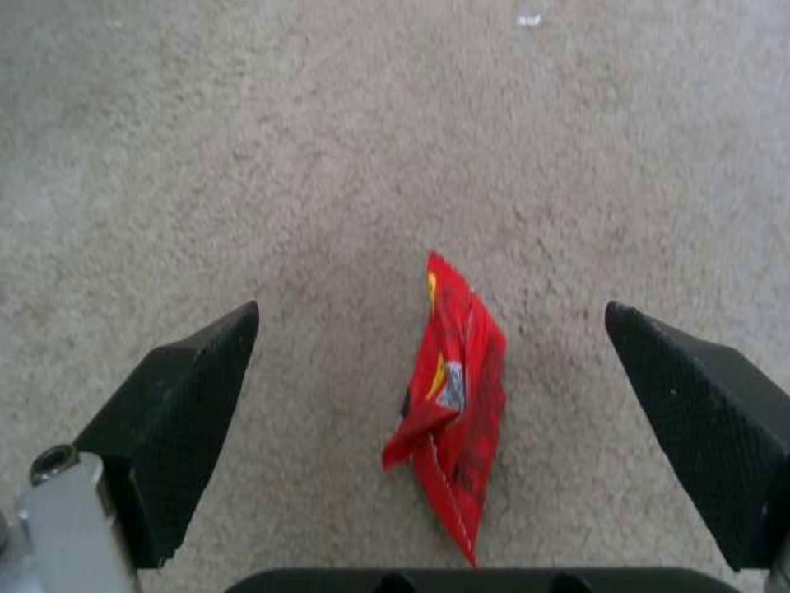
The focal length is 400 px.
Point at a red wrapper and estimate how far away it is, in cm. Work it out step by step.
Position in the image: (453, 406)
Edges: (405, 400), (499, 417)
Size in pixels = √((499 − 405)² + (417 − 400)²) = 96 px
Real size ≈ 3.9 cm
Distance = focal length × real size ÷ size in pixels = 400 × 3.9 ÷ 96 = 16.2 cm
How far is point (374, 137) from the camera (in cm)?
22.0
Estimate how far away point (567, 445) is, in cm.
16.6
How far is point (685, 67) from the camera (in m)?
0.251
